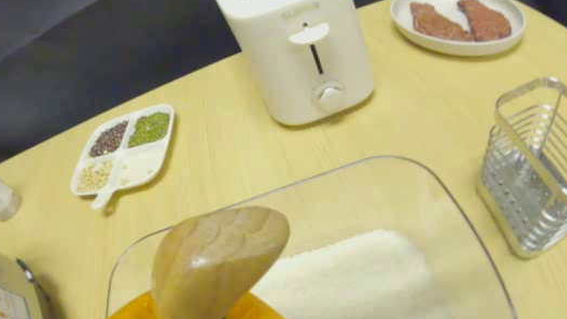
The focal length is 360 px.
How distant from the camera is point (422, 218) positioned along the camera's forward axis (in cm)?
28.0

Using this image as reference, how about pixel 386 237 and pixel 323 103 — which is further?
pixel 323 103

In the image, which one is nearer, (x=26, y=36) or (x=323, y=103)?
(x=323, y=103)

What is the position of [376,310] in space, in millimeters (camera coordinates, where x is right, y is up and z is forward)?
(76, -124, 232)

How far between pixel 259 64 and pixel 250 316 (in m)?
0.275

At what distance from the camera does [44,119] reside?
2.023ft

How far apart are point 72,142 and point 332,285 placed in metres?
0.528

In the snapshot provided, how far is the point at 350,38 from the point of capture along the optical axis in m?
0.324

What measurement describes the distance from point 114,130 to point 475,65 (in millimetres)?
528

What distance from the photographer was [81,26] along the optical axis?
0.532 metres

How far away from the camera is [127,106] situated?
1.843 feet

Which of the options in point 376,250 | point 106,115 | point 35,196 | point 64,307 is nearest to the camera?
point 376,250

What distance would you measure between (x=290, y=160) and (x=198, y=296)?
29.1cm

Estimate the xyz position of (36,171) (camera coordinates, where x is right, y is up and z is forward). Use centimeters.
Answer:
(-43.7, -2.9, 51.6)

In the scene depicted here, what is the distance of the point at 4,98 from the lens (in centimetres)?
54.7

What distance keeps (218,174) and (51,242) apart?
0.254 meters

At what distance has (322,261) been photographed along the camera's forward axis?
0.276 meters

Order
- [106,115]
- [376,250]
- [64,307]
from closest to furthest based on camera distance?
[376,250], [64,307], [106,115]

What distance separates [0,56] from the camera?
1.609ft

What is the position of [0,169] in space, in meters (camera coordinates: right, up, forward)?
(-0.601, -0.031, 0.576)

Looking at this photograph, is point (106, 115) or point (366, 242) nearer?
point (366, 242)

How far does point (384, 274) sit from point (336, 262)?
0.042 metres

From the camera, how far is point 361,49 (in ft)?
1.130
